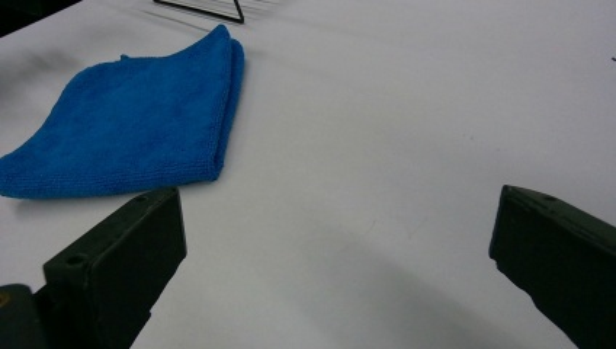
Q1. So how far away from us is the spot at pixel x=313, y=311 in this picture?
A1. 0.141 m.

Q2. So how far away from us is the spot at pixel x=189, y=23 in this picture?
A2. 0.369 m.

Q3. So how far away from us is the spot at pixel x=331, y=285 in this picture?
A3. 0.146 m.

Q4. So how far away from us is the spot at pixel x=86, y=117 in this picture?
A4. 0.262 m.

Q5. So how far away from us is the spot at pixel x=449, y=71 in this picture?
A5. 0.226 m.

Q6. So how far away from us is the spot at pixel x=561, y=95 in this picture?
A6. 0.192 m.

